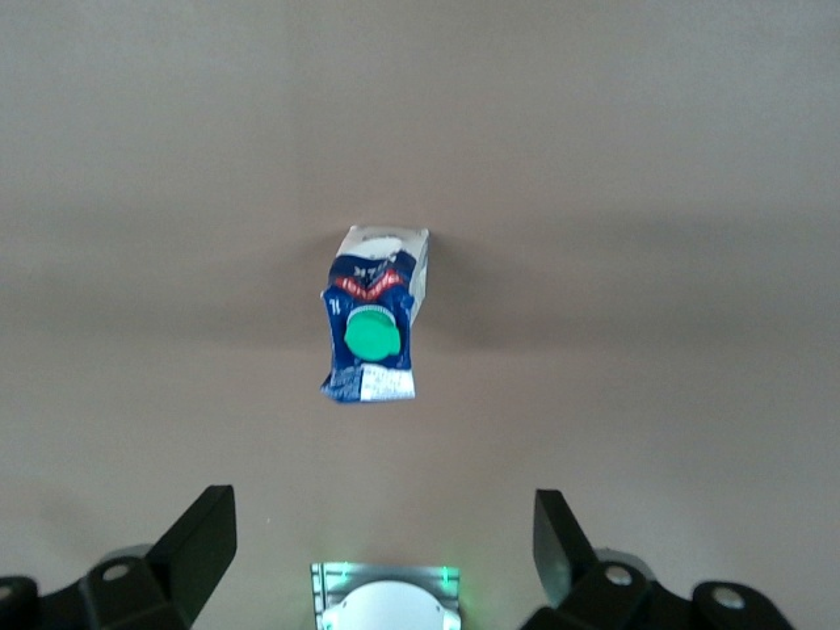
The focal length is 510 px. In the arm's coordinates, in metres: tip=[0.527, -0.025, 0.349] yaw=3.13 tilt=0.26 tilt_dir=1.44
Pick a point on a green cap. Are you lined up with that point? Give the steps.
Green cap: at (372, 337)
Where the gripper would land: (411, 313)
Offset right in the image ≈ -0.024 m
Offset up in the image ≈ -0.011 m
Image right, in the arm's axes = (cos(yaw), sin(yaw)) = (cos(3.13), sin(3.13)) = (-1.000, 0.012)
Image up, in the arm's axes = (-sin(yaw), cos(yaw)) = (-0.012, -1.000)
Move = offset right × image right + offset up × image up = -0.024 × (-1.000, 0.012) + (-0.011) × (-0.012, -1.000) = (0.024, 0.011) m
Goal = tip + move = (0.527, -0.025) + (0.024, 0.011) = (0.551, -0.014) m
Distance to move = √(0.024² + 0.011²) = 0.026 m
Lined up (within 0.02 m)? 0.026 ≥ 0.02, so no
